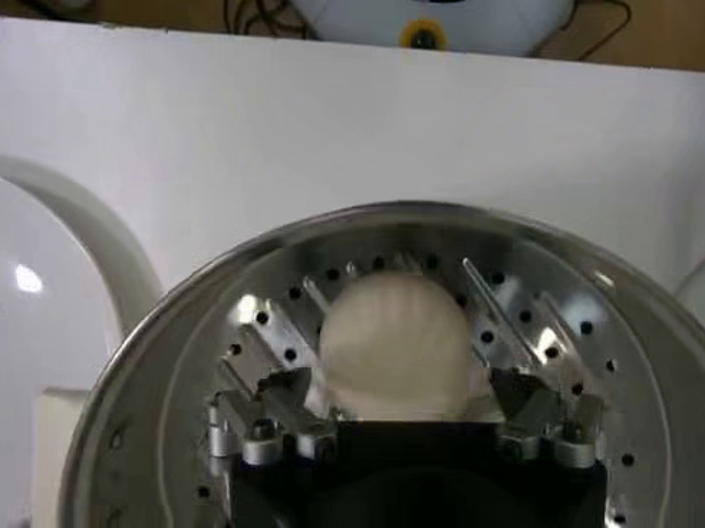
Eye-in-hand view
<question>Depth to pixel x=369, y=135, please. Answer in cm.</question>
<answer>~38.4 centimetres.</answer>
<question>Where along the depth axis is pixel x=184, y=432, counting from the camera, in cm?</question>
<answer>~27.4 centimetres.</answer>
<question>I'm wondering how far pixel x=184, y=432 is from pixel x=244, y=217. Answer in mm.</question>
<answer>~186 millimetres.</answer>
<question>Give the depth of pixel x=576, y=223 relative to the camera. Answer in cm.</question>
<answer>~37.7 centimetres.</answer>
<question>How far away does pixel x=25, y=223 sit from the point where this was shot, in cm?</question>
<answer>~40.2 centimetres.</answer>
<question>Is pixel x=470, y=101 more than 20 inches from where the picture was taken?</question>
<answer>No.</answer>
